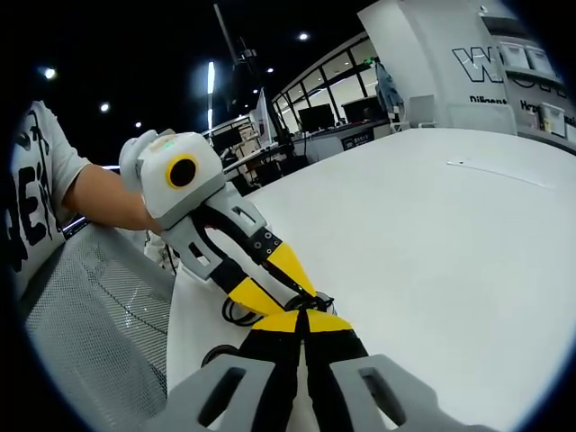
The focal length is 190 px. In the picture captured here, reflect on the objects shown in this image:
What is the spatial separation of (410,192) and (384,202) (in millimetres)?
54

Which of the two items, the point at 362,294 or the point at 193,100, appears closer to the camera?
the point at 362,294

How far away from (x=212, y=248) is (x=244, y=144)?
330.0 centimetres

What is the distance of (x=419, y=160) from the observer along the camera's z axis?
0.375 meters

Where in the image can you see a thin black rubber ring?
[320,301]

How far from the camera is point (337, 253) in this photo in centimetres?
20.9

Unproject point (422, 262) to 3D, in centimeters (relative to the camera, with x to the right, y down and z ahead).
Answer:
(11.7, 3.8, 14.7)

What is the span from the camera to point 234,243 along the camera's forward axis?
1.070 feet

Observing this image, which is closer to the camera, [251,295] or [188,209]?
[251,295]

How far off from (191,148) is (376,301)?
18.9cm

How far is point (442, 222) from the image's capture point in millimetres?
178

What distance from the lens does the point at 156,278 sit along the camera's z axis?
25.6cm

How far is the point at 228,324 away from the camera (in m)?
0.164

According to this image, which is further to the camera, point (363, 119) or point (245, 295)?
point (363, 119)

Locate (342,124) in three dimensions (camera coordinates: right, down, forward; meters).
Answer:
(0.562, -1.186, 2.085)

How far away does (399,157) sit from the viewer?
0.445 metres

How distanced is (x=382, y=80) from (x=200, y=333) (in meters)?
2.191

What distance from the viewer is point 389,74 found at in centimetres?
141.9
